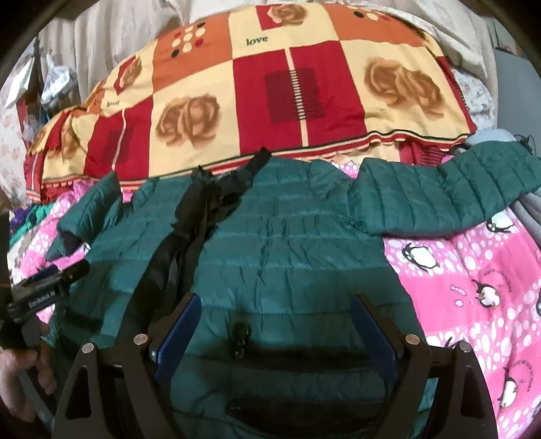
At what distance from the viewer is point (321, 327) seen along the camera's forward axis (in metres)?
0.150

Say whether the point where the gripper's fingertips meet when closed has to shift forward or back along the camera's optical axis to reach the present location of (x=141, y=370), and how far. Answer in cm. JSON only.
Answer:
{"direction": "back", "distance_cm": 7.9}

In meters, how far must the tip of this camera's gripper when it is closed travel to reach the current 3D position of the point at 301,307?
0.047

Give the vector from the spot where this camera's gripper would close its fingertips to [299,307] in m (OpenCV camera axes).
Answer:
(0.021, 0.019, 0.036)

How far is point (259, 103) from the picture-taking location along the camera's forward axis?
1.294 feet

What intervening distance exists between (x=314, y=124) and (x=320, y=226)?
0.882ft

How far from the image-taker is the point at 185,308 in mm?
94

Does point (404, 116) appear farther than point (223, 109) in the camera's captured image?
No

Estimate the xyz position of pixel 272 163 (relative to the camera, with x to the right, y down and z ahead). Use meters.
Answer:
(-0.001, -0.150, 0.394)

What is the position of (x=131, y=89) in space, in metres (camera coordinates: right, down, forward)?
(-0.464, -0.493, 0.429)

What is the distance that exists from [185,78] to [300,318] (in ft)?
2.027

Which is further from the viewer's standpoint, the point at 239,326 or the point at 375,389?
the point at 239,326

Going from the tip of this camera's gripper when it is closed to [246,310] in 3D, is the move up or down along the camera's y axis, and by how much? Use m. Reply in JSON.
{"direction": "down", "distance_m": 0.022}

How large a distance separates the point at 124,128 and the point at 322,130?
0.607 meters

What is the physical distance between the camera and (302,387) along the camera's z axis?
11.9 cm

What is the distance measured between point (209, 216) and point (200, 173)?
17.5 centimetres

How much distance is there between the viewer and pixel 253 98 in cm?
39.3

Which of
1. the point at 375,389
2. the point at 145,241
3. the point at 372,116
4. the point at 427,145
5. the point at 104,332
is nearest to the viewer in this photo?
the point at 375,389

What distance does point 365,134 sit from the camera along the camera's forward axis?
0.366 metres

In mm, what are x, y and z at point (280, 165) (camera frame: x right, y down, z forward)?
(16, -145, 389)

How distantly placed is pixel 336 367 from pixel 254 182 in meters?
0.323

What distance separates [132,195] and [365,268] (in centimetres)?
48.2

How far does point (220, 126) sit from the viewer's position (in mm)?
422

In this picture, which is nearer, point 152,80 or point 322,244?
point 322,244

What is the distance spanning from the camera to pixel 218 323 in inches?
6.19

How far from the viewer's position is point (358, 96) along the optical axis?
0.346 meters

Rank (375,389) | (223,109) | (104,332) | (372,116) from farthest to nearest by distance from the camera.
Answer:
(223,109)
(372,116)
(104,332)
(375,389)
